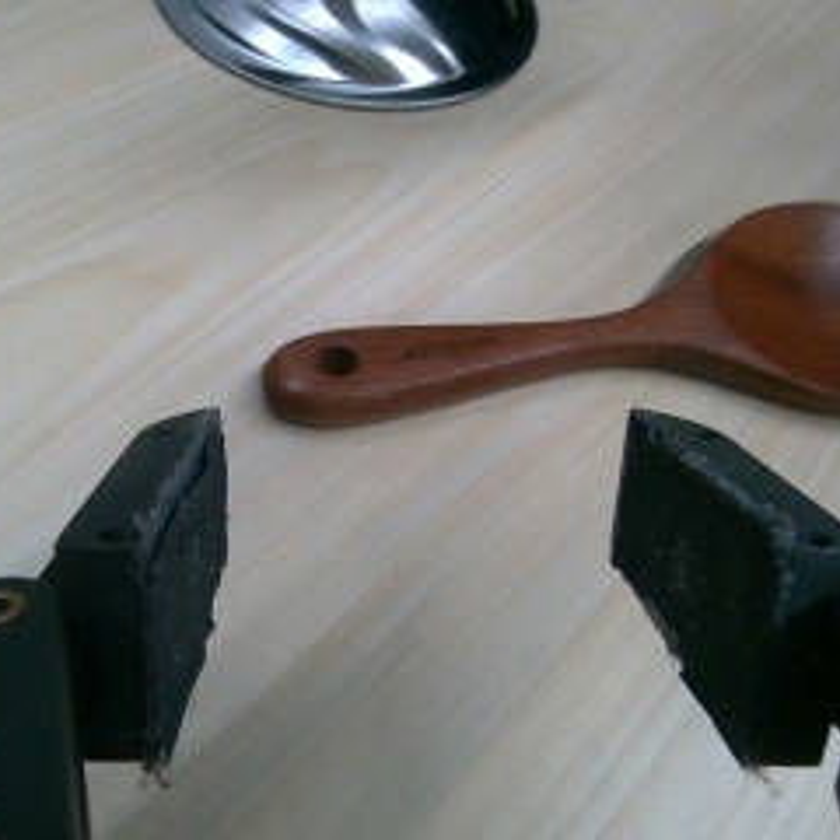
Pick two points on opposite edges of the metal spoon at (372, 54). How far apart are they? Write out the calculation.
Physical span ~ 11.9 cm
Edges: (201, 54), (526, 54)
Apparent span = 526 - 201 = 325 px
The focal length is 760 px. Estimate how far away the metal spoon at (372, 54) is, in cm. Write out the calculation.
Depth = focal length * physical span / apparent span = 760 * 11.9 / 325 = 27.8 cm
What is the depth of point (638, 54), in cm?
29.7
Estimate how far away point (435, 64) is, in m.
0.27
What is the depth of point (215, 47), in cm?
25.5
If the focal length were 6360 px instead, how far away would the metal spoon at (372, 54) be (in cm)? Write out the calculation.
Depth = focal length * physical span / apparent span = 6360 * 11.9 / 325 = 232.9 cm
